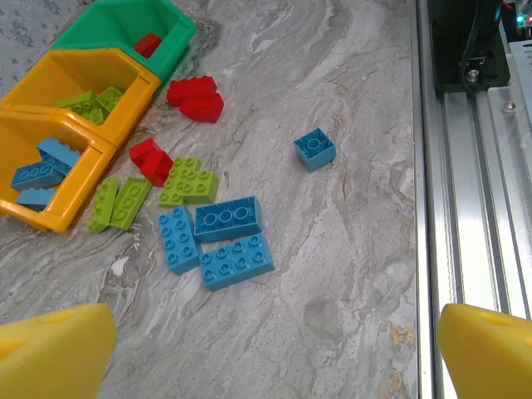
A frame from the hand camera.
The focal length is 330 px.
[request] How far must the end effector move forward until its tips are level with the red lego at (158, 165)? No need to be exact.
[reply] 0.28 meters.
[request] Tell me whether the red lego at (158, 165) is left or right of the end effector.
[reply] Left.
[request] So is the wide lime green brick at (131, 195) left of the fingers, or right of them?
[reply] Left.
[request] What's the approach-axis offset to the wide lime green brick at (131, 195) from the fingertips? No need to be exact.
[reply] 0.27 meters.
